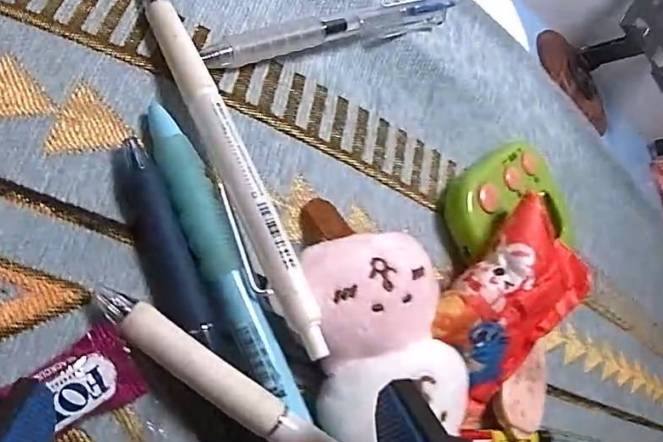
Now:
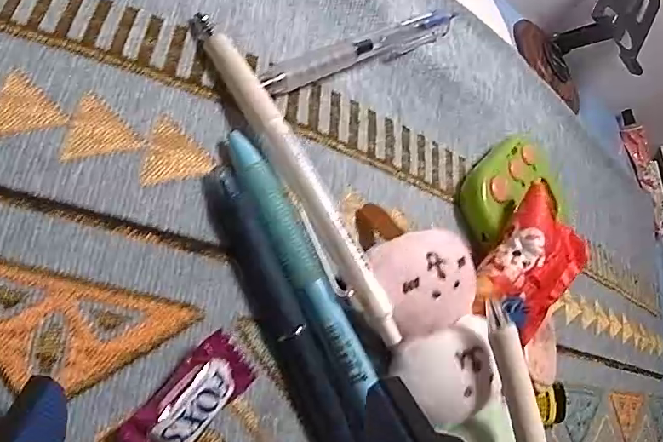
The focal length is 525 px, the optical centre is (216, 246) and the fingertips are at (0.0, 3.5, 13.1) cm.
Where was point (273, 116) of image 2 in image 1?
[204, 86]
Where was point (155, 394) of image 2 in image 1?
[20, 378]
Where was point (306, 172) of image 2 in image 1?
[236, 152]
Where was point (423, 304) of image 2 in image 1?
[360, 317]
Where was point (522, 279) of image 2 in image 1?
[502, 302]
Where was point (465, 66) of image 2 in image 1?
[464, 61]
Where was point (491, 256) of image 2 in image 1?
[469, 273]
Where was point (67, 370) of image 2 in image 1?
out of view
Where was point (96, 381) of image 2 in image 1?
out of view
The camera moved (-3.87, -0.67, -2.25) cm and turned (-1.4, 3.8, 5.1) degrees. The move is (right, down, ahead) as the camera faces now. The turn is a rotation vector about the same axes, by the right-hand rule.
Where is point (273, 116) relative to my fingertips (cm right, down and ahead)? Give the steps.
Match in image 1: (204, 86)
Lens distortion: small
With the camera's turn undone = (204, 86) rotated by (1.4, -3.8, -5.1) degrees = (154, 74)
Disparity in x = 154 - 273 = -119 px
Pixels from centre = 154 - 216 = -62 px
Depth = (focal length · move right - pixels from centre · move ahead) / disparity = (525 · (-3.87) - (-62) · (-2.25)) / (-119) = (-2031.75 - 139.5) / (-119) = -2171.25 / (-119) = 18.2 cm
Right of the camera = (x - centre x) · depth / focal length = (273 - 216) · 18.2 / 525 = 2.0 cm
Down from the camera = (y - centre y) · depth / focal length = (116 - 246) · 18.2 / 525 = -4.5 cm
Offset = (right, down, depth) - fingertips = (2.0, -4.5, 18.2) - (0.0, 3.5, 13.1) = (2.0, -8.0, 5.1) cm
Between the fingers? no
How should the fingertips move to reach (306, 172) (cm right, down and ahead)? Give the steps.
Match in image 1: (236, 152)
Lens distortion: small
With the camera's turn undone = (236, 152) rotated by (1.4, -3.8, -5.1) degrees = (192, 139)
Disparity in x = 192 - 306 = -114 px
Pixels from centre = 192 - 216 = -24 px
Depth = (focal length · move right - pixels from centre · move ahead) / disparity = (525 · (-3.87) - (-24) · (-2.25)) / (-114) = (-2031.75 - 54) / (-114) = -2085.75 / (-114) = 18.3 cm
Right of the camera = (x - centre x) · depth / focal length = (306 - 216) · 18.3 / 525 = 3.1 cm
Down from the camera = (y - centre y) · depth / focal length = (172 - 246) · 18.3 / 525 = -2.6 cm
Offset = (right, down, depth) - fingertips = (3.1, -2.6, 18.3) - (0.0, 3.5, 13.1) = (3.1, -6.1, 5.2) cm
Between the fingers? no
